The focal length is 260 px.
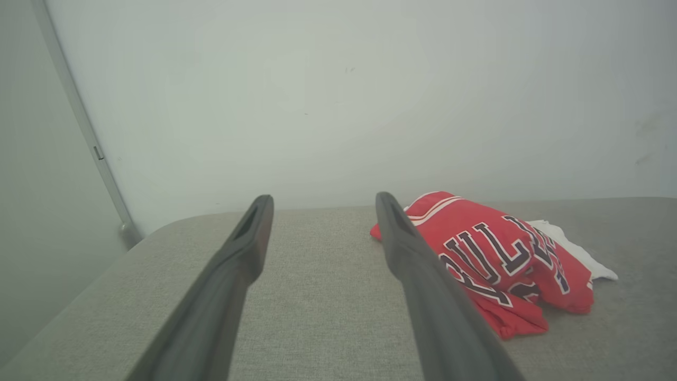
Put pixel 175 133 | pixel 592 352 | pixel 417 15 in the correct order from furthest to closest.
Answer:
pixel 175 133, pixel 417 15, pixel 592 352

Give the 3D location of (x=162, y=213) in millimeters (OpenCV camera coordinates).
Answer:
(-503, 89, 722)

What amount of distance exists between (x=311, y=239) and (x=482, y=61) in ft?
1.72

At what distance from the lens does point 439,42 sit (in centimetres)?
54.3

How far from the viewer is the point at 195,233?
45.7cm

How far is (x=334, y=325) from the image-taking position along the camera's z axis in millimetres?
258

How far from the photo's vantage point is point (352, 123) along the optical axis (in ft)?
2.01

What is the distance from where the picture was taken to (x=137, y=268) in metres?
0.38

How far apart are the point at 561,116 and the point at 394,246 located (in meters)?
0.74

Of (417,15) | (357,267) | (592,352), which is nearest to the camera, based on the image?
(592,352)

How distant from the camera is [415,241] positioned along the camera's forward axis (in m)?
0.08

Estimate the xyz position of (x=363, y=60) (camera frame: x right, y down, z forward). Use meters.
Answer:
(0.053, -0.265, 0.560)

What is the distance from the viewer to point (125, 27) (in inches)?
21.31

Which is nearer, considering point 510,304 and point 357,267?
point 510,304

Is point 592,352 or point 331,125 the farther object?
point 331,125

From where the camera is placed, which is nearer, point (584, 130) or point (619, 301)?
point (619, 301)

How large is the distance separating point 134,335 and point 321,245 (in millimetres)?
238

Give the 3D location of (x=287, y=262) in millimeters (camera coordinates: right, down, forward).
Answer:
(-70, 109, 350)

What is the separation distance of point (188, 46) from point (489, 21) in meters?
0.65

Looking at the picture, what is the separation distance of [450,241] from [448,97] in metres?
0.43

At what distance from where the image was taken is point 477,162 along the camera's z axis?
25.19 inches

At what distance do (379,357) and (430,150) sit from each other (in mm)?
503

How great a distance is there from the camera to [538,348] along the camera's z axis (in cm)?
22.2
